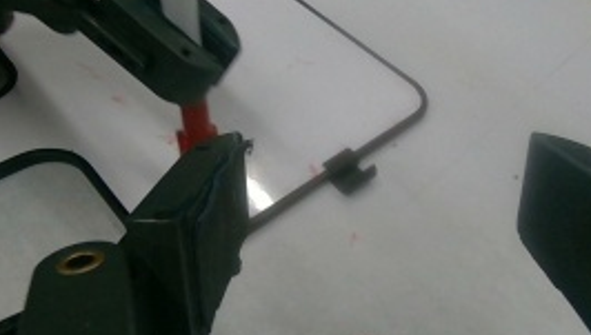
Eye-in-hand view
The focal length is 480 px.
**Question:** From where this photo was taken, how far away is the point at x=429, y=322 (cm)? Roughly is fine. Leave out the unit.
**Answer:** 18

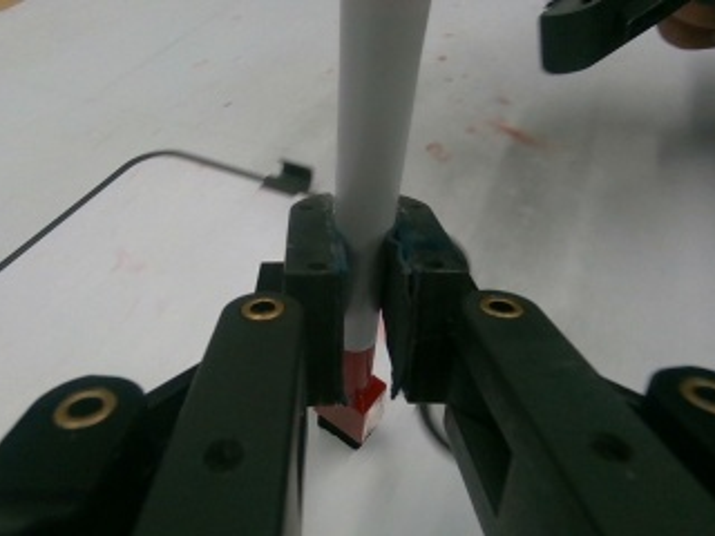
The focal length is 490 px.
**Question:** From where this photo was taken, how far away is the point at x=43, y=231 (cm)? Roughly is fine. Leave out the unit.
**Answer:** 19

